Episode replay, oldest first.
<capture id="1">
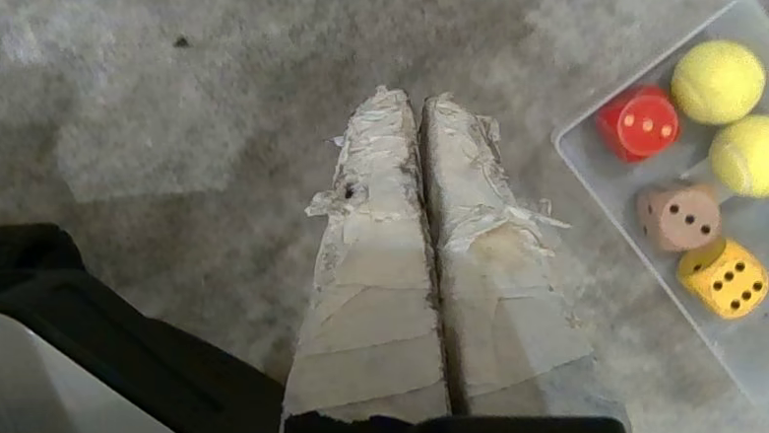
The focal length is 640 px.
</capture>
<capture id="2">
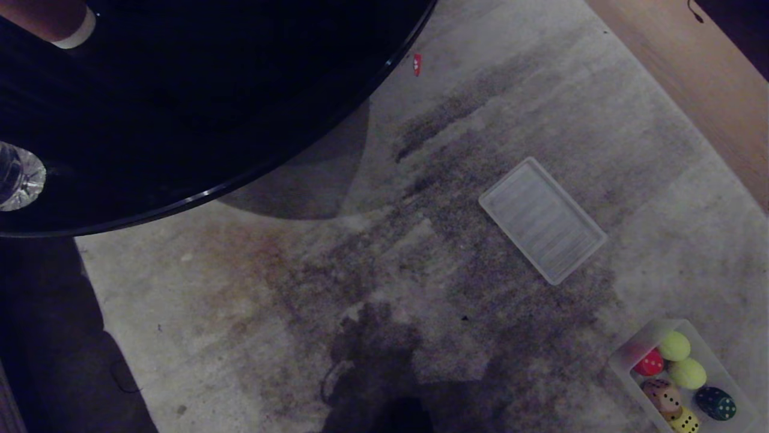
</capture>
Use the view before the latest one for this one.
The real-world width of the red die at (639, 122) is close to 5.5 cm.
